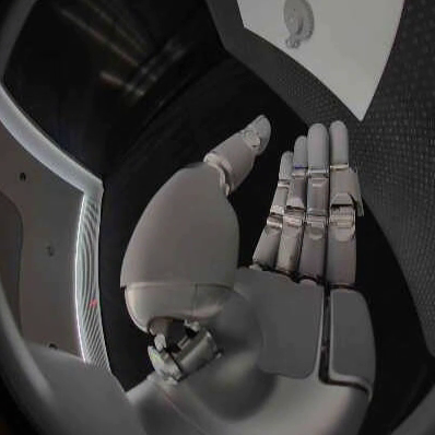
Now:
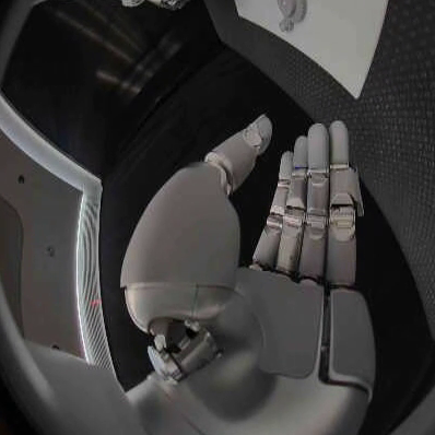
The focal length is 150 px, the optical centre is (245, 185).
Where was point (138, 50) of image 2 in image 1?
[143, 54]
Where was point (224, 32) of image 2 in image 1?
[229, 41]
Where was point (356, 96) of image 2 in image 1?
[361, 118]
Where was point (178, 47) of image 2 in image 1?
[183, 52]
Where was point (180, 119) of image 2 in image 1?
[183, 125]
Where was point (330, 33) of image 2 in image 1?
[336, 54]
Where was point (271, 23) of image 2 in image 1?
[277, 38]
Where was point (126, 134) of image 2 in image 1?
[128, 137]
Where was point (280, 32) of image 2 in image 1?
[285, 48]
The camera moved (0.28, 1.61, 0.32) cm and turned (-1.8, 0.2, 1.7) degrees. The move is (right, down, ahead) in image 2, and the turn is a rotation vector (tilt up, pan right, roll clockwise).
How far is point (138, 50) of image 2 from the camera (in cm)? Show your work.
Same point in image 1: (143, 54)
Lens distortion: too large to triangulate
Depth by eye ≈ 99.0 cm
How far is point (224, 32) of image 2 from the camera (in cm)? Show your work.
Same point in image 1: (229, 41)
Lens distortion: too large to triangulate
Depth by eye ≈ 51.4 cm
